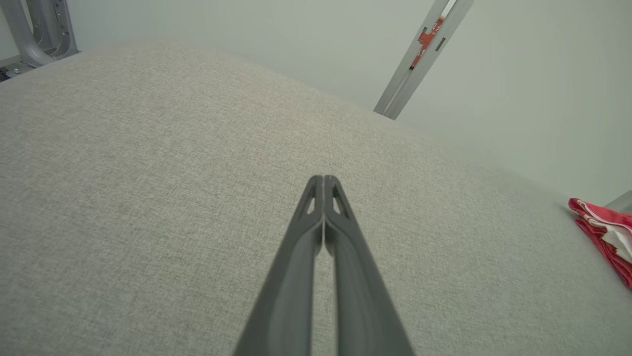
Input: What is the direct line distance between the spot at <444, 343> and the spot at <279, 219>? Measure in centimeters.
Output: Around 16.1 centimeters, point to point.
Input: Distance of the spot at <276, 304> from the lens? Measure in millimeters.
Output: Depth: 55 millimeters.
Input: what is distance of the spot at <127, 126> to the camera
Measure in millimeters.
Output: About 219 millimeters from the camera.
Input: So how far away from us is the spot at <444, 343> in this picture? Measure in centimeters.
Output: Maybe 18.0 centimeters.
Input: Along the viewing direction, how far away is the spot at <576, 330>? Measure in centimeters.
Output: Depth: 23.1 centimeters.
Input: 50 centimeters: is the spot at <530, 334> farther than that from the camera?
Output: Nope.
